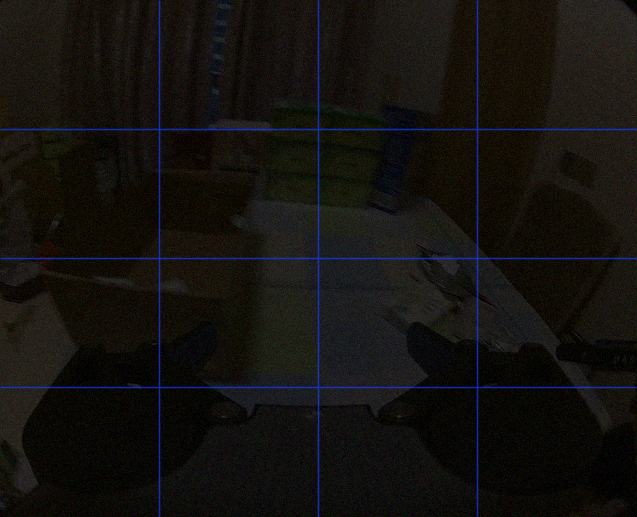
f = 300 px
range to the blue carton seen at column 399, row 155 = 684 millimeters
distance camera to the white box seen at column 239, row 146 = 642 millimeters
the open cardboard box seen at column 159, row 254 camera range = 480 millimeters
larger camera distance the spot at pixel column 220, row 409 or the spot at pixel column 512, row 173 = the spot at pixel column 512, row 173
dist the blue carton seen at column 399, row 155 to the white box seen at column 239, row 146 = 384 millimeters
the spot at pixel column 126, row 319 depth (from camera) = 240 millimeters
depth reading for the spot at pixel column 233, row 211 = 541 millimeters
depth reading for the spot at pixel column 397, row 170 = 704 millimeters
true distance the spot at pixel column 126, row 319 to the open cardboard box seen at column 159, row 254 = 265 millimeters
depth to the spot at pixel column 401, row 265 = 559 millimeters
